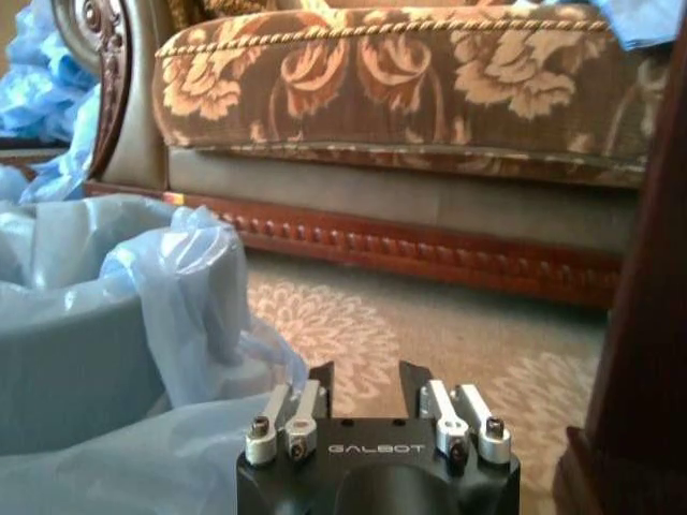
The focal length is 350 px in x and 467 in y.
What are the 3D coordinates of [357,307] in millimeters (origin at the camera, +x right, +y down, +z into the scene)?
(27, 76, 811)

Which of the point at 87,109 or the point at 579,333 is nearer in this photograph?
the point at 579,333

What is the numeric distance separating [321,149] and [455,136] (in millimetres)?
253

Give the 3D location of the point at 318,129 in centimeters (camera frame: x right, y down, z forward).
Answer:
(-5.4, -19.5, 67.2)

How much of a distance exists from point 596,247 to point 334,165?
535 millimetres

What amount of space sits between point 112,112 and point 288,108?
1.685ft

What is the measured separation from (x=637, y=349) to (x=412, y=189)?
452 mm

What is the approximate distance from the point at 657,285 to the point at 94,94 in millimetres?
1328

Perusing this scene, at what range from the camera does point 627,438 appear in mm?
360

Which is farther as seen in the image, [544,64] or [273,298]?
[273,298]

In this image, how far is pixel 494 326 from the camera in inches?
30.04

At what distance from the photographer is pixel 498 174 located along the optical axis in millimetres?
616

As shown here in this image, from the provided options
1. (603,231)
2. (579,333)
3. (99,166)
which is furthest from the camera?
(99,166)

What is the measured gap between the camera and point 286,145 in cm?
70.1

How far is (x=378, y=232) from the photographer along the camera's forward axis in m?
0.759

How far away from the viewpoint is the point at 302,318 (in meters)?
0.761

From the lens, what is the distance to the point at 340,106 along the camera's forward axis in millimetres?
654

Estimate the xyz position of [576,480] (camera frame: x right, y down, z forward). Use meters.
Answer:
(0.245, 0.172, 0.366)

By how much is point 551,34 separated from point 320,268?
66.1 cm

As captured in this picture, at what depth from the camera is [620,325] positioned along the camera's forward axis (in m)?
0.345

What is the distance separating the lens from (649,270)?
12.79 inches

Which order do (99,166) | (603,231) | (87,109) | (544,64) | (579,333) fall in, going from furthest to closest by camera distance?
(87,109)
(99,166)
(579,333)
(603,231)
(544,64)

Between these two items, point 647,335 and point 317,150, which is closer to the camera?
point 647,335
